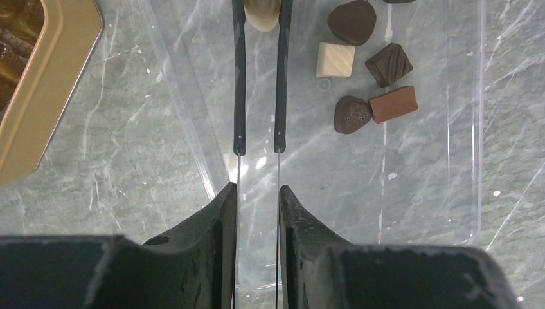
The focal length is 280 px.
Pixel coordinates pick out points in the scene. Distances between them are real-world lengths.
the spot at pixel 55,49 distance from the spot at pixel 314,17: 18.4 cm
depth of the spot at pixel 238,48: 14.4 cm
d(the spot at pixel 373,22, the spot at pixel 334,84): 5.5 cm
